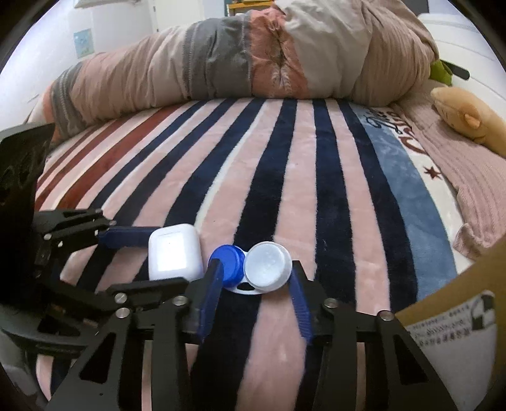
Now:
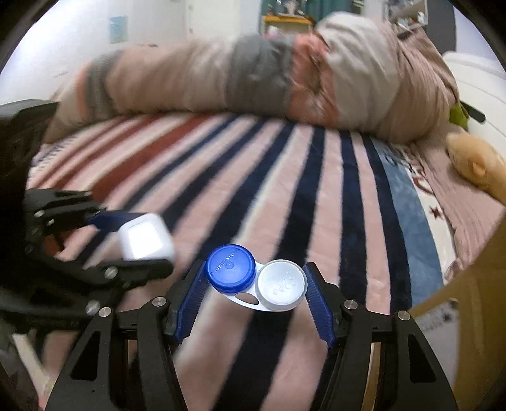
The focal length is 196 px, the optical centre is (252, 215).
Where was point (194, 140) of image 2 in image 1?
[156, 135]
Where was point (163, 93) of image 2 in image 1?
[124, 95]
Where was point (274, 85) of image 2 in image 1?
[234, 64]
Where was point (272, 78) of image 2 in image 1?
[230, 57]
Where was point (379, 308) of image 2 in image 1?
[375, 297]
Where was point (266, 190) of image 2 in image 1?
[225, 171]
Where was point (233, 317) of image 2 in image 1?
hidden
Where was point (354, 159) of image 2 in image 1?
[330, 125]
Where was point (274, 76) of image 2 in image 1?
[233, 55]
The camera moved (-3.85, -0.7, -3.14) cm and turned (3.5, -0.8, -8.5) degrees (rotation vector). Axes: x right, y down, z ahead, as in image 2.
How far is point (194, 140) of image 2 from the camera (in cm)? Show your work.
Match in image 1: (156, 135)
Lens distortion: too large to triangulate
Depth by eye ~ 35.4 cm
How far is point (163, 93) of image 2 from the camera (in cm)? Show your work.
Match in image 1: (124, 95)
Lens distortion: too large to triangulate
Depth by eye ~ 40.8 cm
